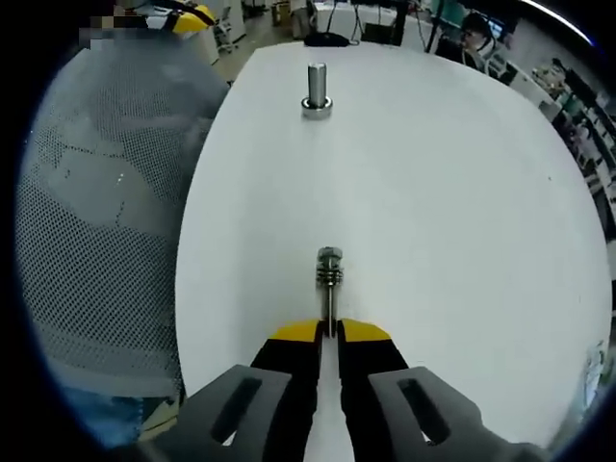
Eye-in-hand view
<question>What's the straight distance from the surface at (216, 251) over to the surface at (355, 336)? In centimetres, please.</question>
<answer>approx. 13.1 cm</answer>
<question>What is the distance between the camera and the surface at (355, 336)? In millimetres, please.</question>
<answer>approx. 88 mm</answer>
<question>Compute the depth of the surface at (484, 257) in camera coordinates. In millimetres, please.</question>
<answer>approx. 151 mm</answer>
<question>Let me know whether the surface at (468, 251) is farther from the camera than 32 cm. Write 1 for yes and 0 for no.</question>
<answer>0</answer>
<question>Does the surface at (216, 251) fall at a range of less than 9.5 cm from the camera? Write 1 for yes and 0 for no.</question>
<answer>0</answer>
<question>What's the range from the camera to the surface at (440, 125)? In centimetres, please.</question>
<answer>approx. 21.9 cm</answer>
